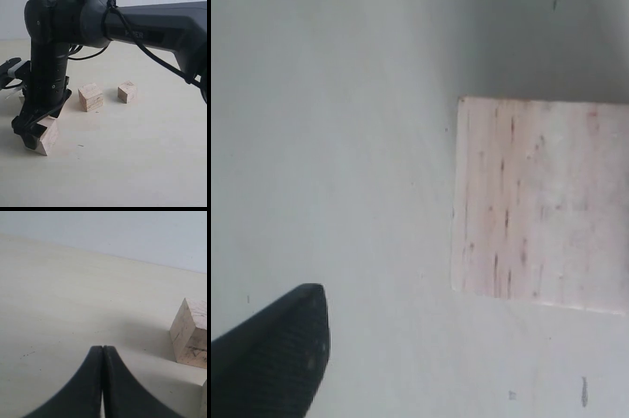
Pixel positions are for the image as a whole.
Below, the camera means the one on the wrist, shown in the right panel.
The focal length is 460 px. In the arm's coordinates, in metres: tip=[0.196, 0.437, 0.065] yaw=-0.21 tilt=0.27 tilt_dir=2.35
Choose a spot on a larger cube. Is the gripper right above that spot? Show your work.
Larger cube: at (561, 204)
Spot straight below the gripper: (501, 284)
Error right in the image ≈ 0.016 m
Error up in the image ≈ 0.026 m
Image right, in the arm's axes = (cos(yaw), sin(yaw)) = (cos(-0.21), sin(-0.21)) = (0.978, -0.208)
Image up, in the arm's axes = (-sin(yaw), cos(yaw)) = (0.208, 0.978)
Move = error right * image right + error up * image up = 0.016 * (0.978, -0.208) + 0.026 * (0.208, 0.978) = (0.021, 0.022) m
Target = tip + move = (0.196, 0.437) + (0.021, 0.022) = (0.217, 0.459) m
Length of the move = sqrt(0.021^2 + 0.022^2) = 0.030 m
Lined up (within 0.02 m)? 0.030 >= 0.02, so no
